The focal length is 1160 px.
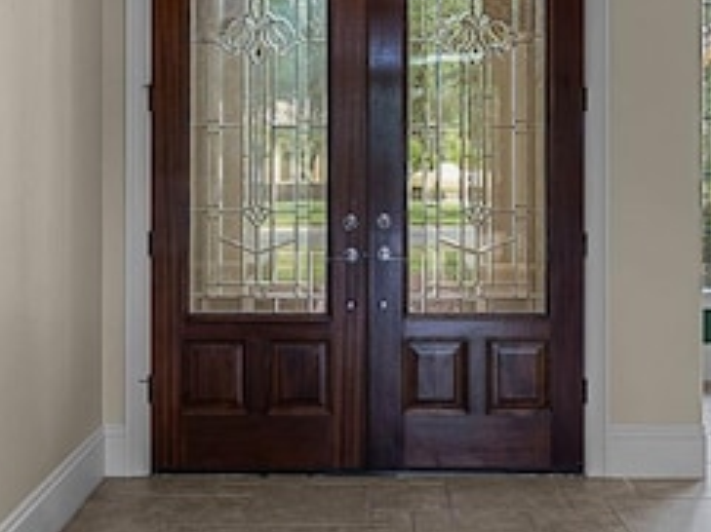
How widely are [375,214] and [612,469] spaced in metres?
1.43

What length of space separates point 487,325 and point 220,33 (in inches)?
65.0

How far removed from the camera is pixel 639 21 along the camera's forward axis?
15.3 feet

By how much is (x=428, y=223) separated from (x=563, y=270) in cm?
59

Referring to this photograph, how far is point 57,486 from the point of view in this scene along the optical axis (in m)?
4.20

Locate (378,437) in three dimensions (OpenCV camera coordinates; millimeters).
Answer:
(98, 702, 4913)

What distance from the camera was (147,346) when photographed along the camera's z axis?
491 cm

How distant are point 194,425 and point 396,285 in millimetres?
1028

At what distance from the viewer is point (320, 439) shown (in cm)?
492

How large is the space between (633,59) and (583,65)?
0.67 ft

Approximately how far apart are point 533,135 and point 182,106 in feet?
4.82

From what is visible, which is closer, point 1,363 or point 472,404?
point 1,363

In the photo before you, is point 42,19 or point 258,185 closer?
point 42,19

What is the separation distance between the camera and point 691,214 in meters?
4.75

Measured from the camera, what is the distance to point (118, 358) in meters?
4.91

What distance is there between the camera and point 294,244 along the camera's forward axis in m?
4.85

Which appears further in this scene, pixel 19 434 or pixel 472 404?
pixel 472 404

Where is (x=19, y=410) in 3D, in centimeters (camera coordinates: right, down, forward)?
(-108, 46, 378)

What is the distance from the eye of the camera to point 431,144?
4802 millimetres

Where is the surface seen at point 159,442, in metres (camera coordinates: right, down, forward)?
(-0.82, 0.73, 4.94)

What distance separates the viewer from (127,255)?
16.0ft
